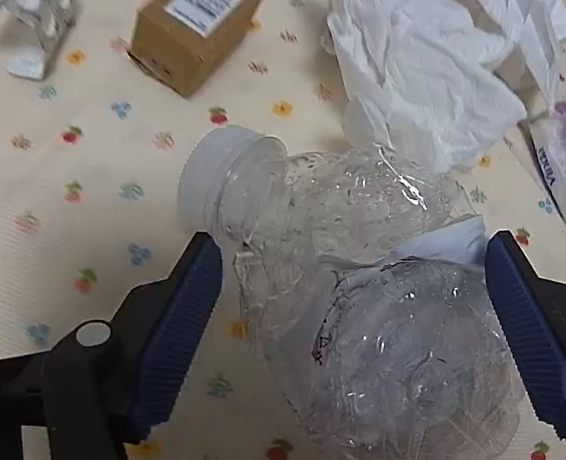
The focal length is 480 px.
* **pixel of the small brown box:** 195,26
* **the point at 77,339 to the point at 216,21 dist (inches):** 5
